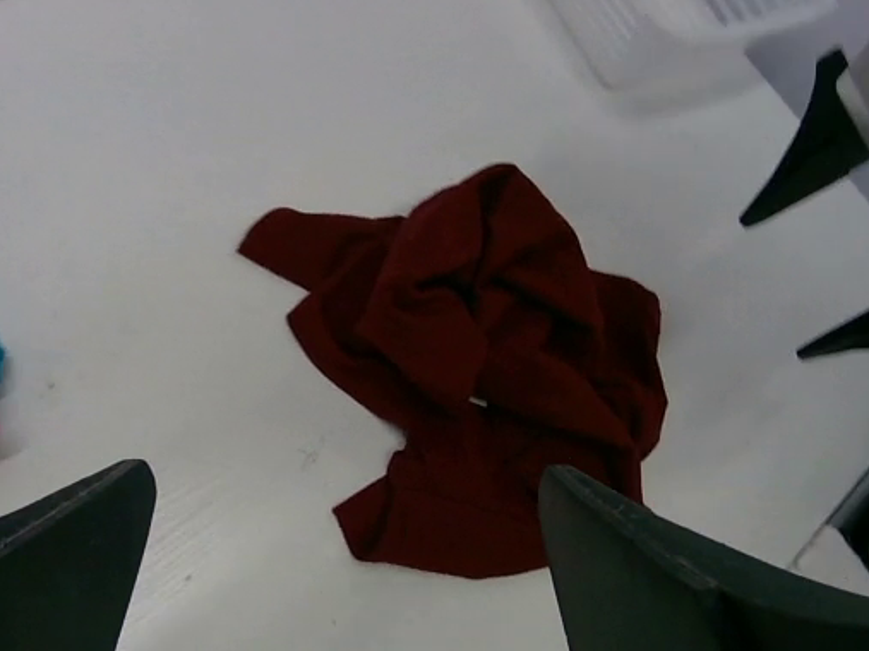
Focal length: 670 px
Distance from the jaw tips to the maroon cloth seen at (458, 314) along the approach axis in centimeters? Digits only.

23.2

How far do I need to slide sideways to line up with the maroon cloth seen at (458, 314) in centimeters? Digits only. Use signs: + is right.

6.1

